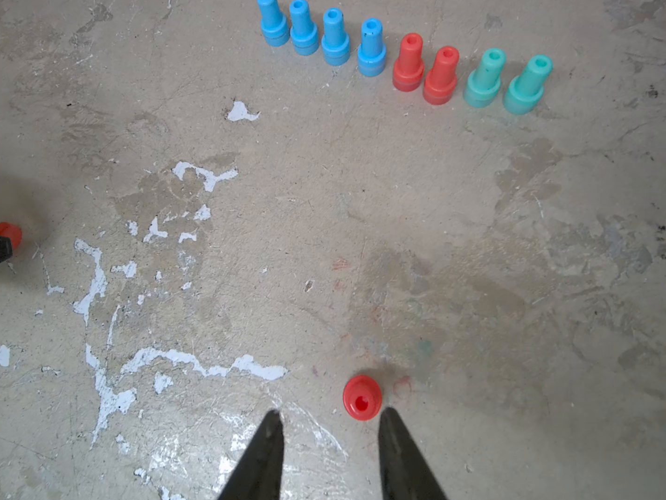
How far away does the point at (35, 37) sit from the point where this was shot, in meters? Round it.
0.35 m.
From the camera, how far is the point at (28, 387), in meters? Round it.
0.24 m.
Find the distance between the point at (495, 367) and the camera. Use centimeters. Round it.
22 cm.
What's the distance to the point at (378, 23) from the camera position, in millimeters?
258 mm.
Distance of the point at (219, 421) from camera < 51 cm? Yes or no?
Yes.
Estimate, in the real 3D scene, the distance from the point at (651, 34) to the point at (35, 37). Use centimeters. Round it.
62 cm.
